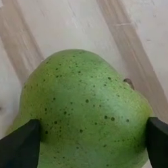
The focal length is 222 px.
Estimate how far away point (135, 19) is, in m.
0.173
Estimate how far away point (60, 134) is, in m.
0.104
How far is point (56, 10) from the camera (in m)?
0.172
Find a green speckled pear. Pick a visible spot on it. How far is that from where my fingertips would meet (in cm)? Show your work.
Where the fingertips would meet: at (97, 131), depth ≈ 10.9 cm
Green speckled pear: at (88, 119), depth ≈ 10.0 cm
Ahead = object depth - fingertip depth = 10.0 - 10.9 = -0.9 cm
Right of the fingertips ≈ -0.5 cm
Down from the fingertips ≈ -0.7 cm
Total distance = √(ahead² + right² + down²) = √((-0.9)² + (-0.5)² + (-0.7)²) = 1.2 cm
